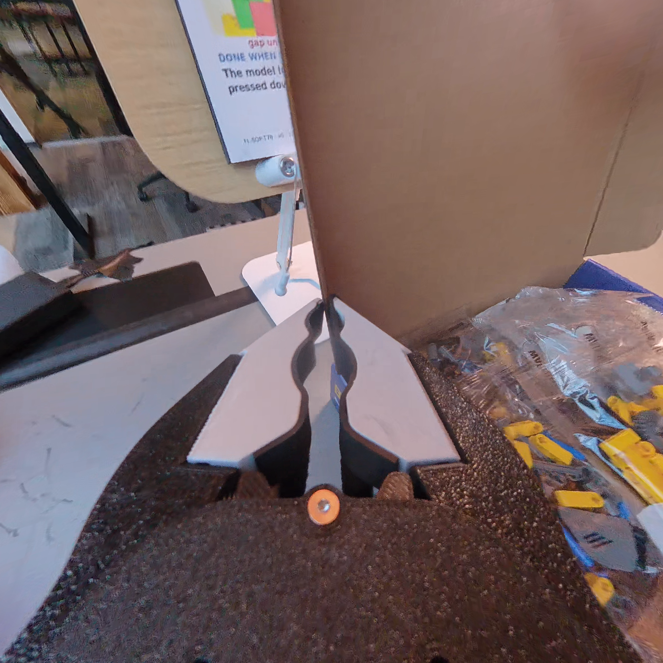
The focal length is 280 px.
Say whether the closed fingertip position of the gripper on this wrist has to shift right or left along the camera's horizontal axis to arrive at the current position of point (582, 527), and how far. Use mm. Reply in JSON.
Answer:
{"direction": "right", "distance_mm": 138}

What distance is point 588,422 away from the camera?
188mm

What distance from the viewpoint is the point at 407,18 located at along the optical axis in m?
0.115

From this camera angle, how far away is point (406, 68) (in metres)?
0.124

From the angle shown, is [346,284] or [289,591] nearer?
[289,591]

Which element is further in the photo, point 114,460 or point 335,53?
point 114,460

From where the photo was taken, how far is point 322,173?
133mm

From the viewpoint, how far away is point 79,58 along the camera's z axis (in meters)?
3.643

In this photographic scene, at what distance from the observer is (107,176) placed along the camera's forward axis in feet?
7.034

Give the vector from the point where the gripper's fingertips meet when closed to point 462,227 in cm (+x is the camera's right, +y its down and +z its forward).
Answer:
(8.9, -5.7, 3.7)

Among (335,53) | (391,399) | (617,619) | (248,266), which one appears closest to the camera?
(391,399)

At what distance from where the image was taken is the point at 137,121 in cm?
15.3

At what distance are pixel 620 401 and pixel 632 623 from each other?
0.126 m

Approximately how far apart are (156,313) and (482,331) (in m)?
0.338

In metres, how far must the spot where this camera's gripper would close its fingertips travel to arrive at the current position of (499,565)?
0.123

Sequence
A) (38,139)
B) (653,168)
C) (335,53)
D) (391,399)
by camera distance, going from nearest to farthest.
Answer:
(391,399)
(335,53)
(653,168)
(38,139)

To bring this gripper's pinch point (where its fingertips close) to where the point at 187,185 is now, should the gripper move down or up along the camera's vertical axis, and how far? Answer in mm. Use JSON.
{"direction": "up", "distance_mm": 76}

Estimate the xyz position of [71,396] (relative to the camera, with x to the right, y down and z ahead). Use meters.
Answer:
(-0.231, 0.057, 0.247)

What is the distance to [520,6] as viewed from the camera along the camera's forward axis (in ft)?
0.425

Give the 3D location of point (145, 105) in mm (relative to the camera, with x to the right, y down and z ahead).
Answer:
(-101, -123, 151)

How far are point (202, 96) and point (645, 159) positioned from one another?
31.2 cm

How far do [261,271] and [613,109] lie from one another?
33.4cm

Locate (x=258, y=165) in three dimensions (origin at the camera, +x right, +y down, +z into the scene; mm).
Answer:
(-48, -110, 184)

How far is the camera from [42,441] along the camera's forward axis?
8.72 inches

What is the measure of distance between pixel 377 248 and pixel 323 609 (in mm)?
161

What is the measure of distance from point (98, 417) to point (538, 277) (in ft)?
1.371

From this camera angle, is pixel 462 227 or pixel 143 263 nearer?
pixel 462 227
